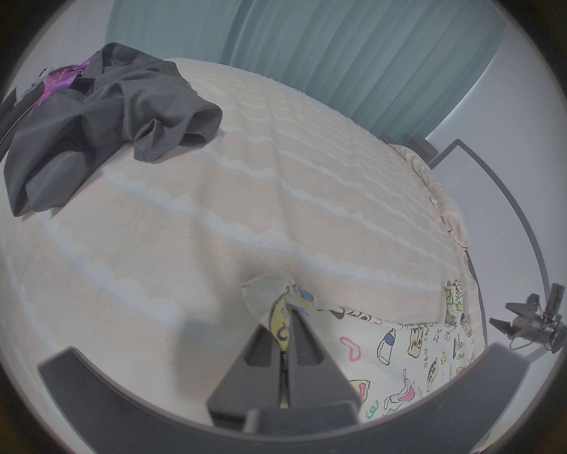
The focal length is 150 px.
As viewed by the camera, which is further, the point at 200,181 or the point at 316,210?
the point at 316,210

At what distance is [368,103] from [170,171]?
1.41 meters

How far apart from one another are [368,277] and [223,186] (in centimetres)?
17.7

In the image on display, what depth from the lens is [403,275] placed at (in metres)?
0.18

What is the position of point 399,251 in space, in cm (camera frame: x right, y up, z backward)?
(18.5, -3.9, -20.5)

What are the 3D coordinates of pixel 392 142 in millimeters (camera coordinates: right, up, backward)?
(970, 750, -1075)

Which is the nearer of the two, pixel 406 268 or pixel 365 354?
pixel 365 354

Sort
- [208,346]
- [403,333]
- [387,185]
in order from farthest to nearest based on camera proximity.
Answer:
[387,185] → [403,333] → [208,346]

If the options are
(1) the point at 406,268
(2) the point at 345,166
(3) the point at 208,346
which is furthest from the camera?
(2) the point at 345,166

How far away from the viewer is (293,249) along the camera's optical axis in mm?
129

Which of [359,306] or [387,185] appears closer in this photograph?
[359,306]

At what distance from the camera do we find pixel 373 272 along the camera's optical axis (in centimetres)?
15.7

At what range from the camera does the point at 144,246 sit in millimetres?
86

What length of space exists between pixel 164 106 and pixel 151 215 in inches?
4.43

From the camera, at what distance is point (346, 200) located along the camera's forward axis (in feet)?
0.68

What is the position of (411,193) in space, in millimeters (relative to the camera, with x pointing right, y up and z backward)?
(447, 116, -430)

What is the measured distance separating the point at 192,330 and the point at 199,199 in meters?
0.10

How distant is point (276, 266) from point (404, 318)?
178 mm

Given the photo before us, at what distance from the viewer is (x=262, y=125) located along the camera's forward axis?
0.23 metres

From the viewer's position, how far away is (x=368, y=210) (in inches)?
8.80

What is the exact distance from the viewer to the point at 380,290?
148 mm

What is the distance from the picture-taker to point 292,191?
0.17 m

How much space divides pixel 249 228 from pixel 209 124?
0.14 m
